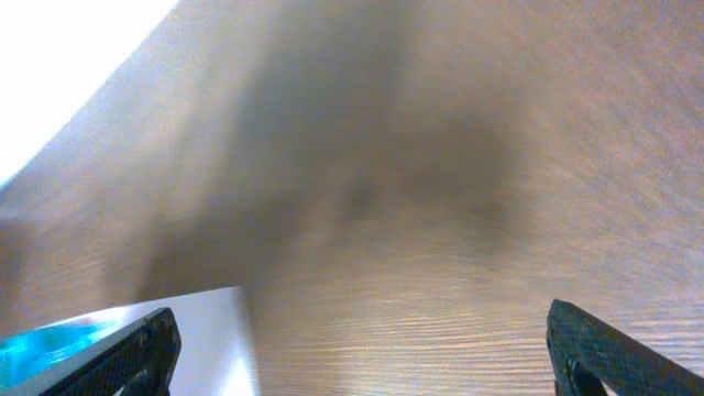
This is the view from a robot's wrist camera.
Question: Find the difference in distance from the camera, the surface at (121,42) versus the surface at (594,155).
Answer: 270 millimeters

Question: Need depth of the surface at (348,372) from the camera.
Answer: 215 millimeters

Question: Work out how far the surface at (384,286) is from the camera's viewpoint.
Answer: 203 millimeters

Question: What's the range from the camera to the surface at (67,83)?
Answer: 474 millimeters

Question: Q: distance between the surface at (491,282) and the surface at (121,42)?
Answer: 476 millimeters

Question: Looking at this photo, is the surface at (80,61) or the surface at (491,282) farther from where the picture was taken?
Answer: the surface at (80,61)

